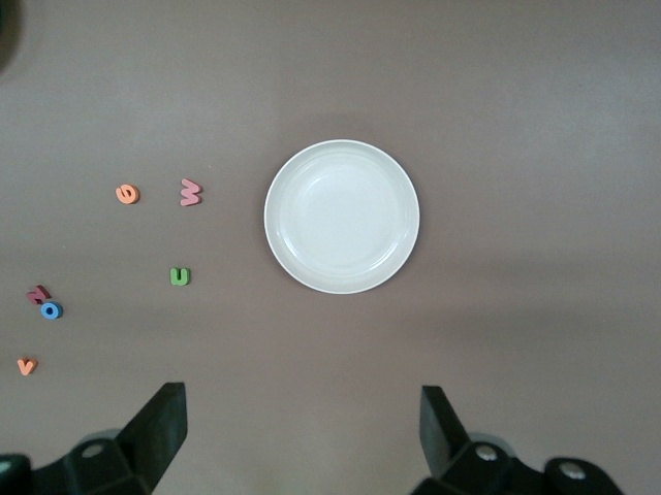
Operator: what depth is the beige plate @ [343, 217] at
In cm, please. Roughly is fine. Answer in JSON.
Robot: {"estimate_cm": 53}
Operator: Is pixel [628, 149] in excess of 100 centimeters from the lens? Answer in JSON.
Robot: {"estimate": false}
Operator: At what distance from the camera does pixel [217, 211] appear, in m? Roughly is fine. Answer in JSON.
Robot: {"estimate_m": 0.54}
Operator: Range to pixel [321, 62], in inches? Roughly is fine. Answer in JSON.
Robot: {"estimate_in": 20}
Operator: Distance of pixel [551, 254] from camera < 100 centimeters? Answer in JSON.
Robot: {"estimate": true}
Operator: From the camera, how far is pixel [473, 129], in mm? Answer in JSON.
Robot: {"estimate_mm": 507}
